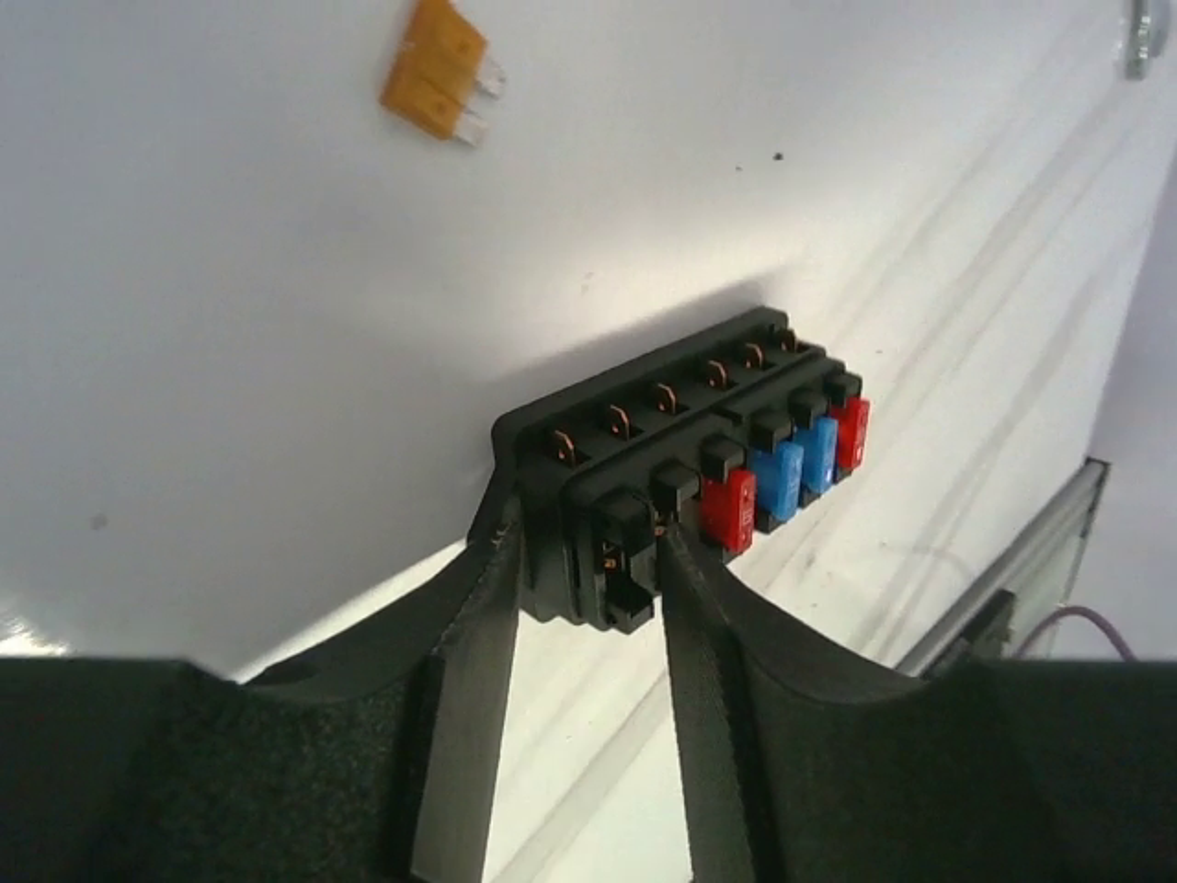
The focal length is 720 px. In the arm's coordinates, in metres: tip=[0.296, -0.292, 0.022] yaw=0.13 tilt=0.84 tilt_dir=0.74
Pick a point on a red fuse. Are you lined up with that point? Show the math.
Red fuse: pixel (729, 504)
Going straight down, the gripper lands at: (559, 531)
Offset right in the picture ≈ 0.036 m
Offset up in the picture ≈ -0.001 m
Picture right, in the arm's axes = (cos(yaw), sin(yaw)) = (cos(0.13), sin(0.13)) = (0.992, 0.130)
Picture up, in the arm's axes = (-sin(yaw), cos(yaw)) = (-0.130, 0.992)
Move = offset right × picture right + offset up × picture up = 0.036 × (0.992, 0.130) + (-0.001) × (-0.130, 0.992) = (0.036, 0.004) m
New position = tip + move = (0.296, -0.292) + (0.036, 0.004) = (0.332, -0.288) m
Distance to move = √(0.036² + 0.004²) = 0.036 m
Lined up (within 0.02 m)? 0.036 ≥ 0.02, so no
